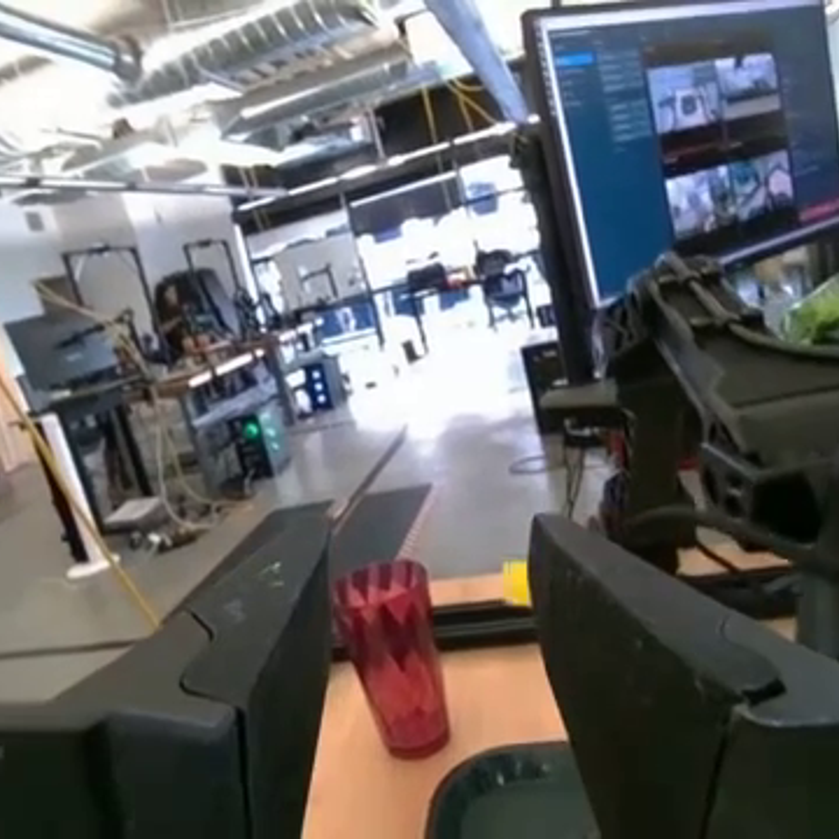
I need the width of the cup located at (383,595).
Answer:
around 7.2 cm
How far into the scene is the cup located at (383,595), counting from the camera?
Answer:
around 68.4 cm
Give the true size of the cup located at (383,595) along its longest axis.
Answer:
around 17.1 cm
